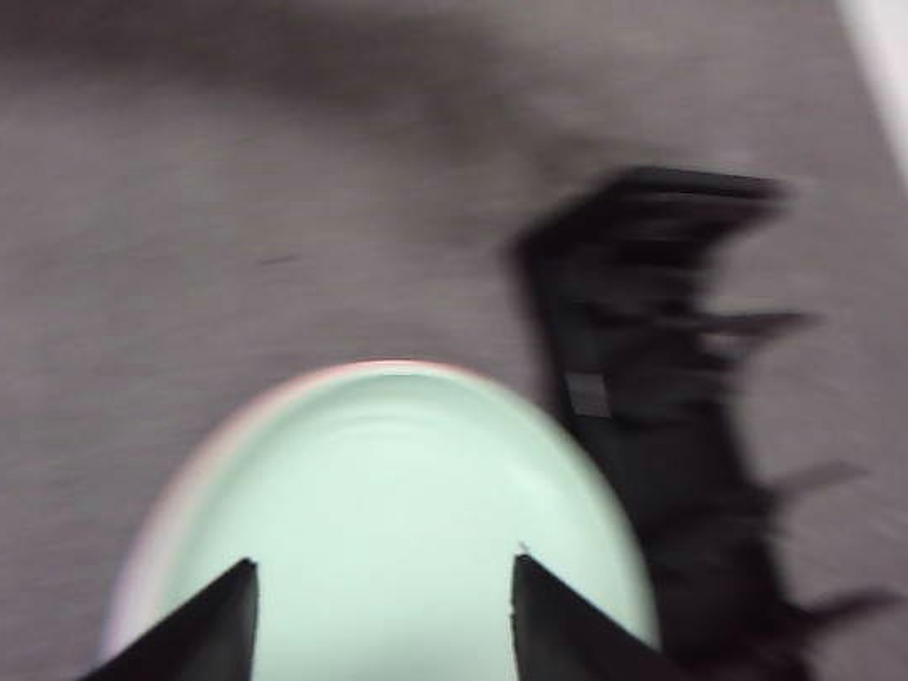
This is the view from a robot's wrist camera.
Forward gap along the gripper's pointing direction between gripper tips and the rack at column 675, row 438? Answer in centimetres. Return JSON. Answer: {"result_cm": 24.9}
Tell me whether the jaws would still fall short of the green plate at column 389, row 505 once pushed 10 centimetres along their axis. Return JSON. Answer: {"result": true}
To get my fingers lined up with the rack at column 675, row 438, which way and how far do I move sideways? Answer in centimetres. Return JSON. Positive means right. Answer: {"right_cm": 14.8}
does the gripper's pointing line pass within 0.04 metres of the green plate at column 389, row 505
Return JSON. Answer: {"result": false}
